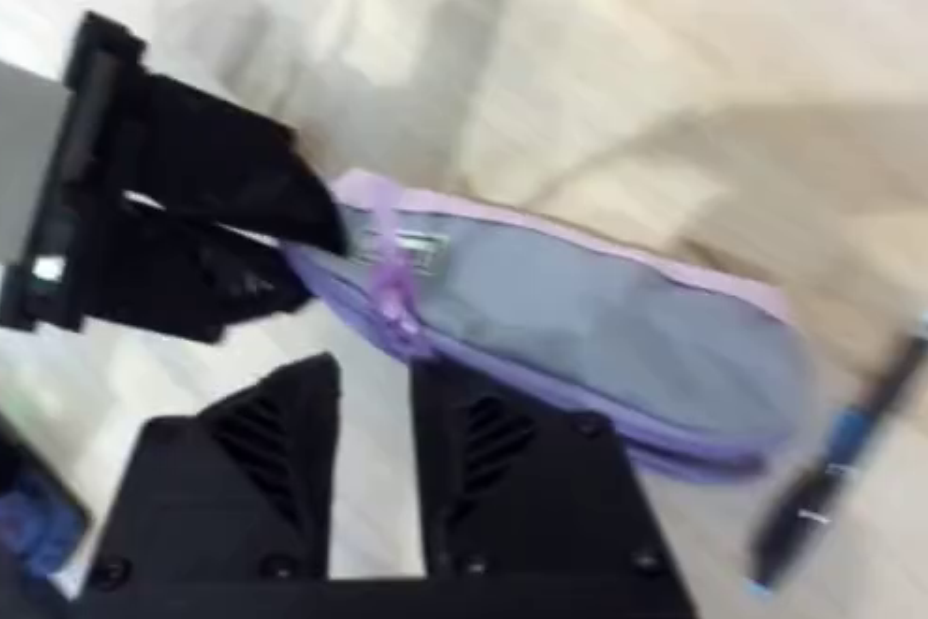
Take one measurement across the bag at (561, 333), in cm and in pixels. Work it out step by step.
Physical size ≈ 19.4 cm
Edge pixels: (287, 253), (802, 404)
Apparent size = √((802 − 287)² + (404 − 253)²) = 537 px
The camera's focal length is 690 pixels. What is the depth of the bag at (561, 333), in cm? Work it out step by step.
Distance from the camera = focal length × physical size / apparent size = 690 × 19.4 / 537 = 24.9 cm
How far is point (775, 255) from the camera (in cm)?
28.8
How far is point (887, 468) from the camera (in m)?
0.29
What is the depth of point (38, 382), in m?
0.47
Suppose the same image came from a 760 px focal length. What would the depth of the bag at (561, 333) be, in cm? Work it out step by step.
Distance from the camera = focal length × physical size / apparent size = 760 × 19.4 / 537 = 27.5 cm
